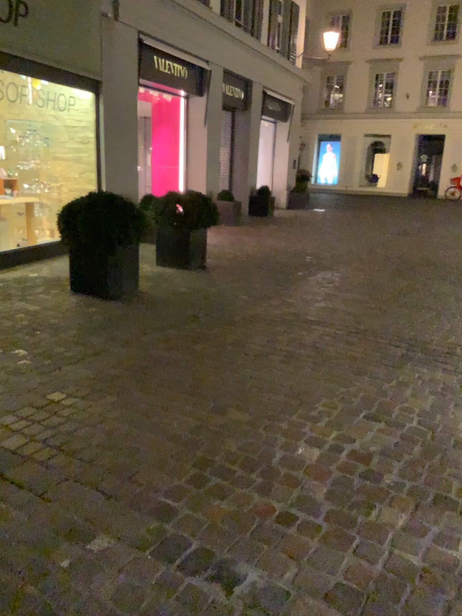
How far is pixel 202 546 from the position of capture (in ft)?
6.12

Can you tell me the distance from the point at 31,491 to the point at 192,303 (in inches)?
116

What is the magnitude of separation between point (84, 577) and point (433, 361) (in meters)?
2.80

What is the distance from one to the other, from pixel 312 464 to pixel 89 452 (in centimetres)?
106

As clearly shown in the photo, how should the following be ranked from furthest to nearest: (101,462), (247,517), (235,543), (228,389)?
1. (228,389)
2. (101,462)
3. (247,517)
4. (235,543)

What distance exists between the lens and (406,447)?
8.39 feet

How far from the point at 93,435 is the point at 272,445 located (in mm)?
895

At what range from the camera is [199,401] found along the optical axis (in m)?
2.97

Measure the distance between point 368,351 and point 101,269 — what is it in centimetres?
258

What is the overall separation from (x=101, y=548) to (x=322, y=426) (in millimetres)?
1331

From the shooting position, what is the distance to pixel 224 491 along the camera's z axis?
2.18m

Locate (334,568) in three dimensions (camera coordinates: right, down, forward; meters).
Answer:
(0.37, 0.93, 1.80)

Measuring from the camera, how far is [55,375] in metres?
3.30

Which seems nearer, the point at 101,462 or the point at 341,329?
the point at 101,462

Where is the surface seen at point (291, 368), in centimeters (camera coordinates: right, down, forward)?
(42, 45, 349)

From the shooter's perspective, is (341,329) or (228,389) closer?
(228,389)

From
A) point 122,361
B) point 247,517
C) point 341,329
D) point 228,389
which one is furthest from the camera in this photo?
point 341,329

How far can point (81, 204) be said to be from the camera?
4.94 m

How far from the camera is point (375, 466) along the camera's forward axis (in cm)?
239

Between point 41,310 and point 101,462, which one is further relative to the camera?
point 41,310

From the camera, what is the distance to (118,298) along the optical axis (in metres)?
4.95

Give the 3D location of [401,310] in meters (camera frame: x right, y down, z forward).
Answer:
(1.62, 0.09, 4.85)

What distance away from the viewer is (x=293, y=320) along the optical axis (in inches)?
177
